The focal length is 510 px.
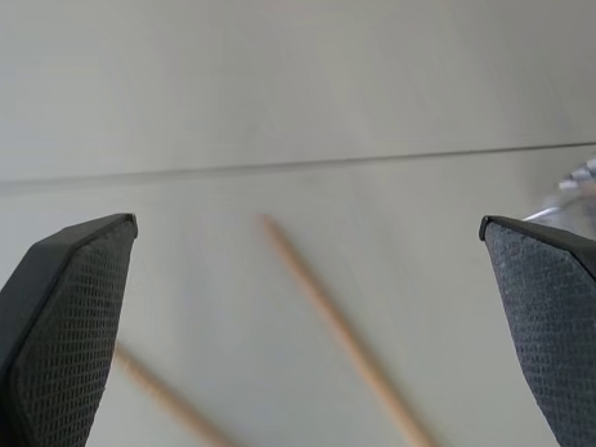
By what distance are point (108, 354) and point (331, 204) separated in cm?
16.3

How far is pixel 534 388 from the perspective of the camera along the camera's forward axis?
8.9cm

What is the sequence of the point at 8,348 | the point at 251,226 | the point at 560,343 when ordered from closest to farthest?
the point at 8,348 < the point at 560,343 < the point at 251,226

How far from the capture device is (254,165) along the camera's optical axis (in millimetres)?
241

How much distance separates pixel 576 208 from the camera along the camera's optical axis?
9.80 inches

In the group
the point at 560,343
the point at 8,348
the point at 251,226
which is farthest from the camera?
the point at 251,226

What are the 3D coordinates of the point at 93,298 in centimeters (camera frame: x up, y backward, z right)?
(-1.2, -7.8, -3.2)

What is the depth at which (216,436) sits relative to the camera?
186 millimetres

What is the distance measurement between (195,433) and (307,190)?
114mm

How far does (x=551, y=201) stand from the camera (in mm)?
254

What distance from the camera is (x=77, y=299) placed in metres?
0.071

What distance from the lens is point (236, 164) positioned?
0.787 feet

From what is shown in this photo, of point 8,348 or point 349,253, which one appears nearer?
point 8,348

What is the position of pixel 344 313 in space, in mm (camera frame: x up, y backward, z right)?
(-37, -216, 19)

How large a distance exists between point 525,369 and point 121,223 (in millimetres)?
78

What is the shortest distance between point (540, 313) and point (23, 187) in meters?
0.211

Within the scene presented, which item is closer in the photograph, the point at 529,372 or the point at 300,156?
the point at 529,372

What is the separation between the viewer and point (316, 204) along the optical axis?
9.33 inches

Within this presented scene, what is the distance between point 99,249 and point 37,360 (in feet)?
0.079

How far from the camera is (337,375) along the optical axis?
20.4cm

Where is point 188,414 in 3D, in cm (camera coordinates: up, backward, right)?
(-6.9, -18.7, -4.0)

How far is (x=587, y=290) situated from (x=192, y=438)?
0.495 feet

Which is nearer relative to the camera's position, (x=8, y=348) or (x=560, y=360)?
(x=8, y=348)
